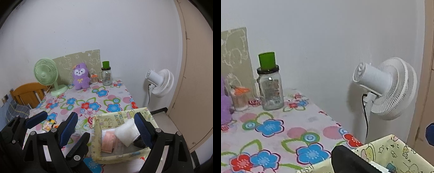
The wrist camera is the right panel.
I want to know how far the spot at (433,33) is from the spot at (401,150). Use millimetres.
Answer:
About 1039 millimetres
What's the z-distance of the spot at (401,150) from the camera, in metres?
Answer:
About 0.310 metres
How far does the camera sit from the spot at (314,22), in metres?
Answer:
About 0.779 metres
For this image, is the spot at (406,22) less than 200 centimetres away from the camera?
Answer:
Yes
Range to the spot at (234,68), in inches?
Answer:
About 25.8 inches
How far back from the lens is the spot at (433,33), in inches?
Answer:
About 41.9 inches
